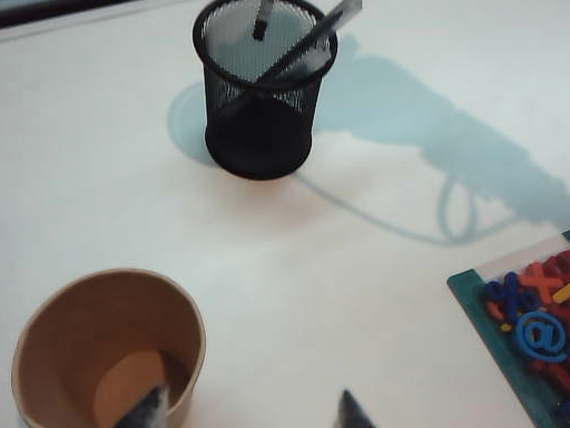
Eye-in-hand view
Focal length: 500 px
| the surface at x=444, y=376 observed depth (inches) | 12.3 |
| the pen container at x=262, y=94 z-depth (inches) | 11.8 |
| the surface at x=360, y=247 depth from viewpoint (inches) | 14.0 |
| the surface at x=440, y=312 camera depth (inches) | 13.2 |
